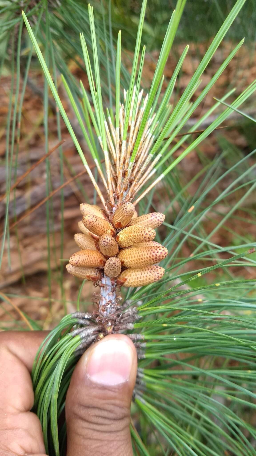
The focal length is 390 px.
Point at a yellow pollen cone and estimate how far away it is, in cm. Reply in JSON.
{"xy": [142, 256], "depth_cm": 13.9}
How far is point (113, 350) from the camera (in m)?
0.156
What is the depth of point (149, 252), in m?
0.137
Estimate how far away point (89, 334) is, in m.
0.160
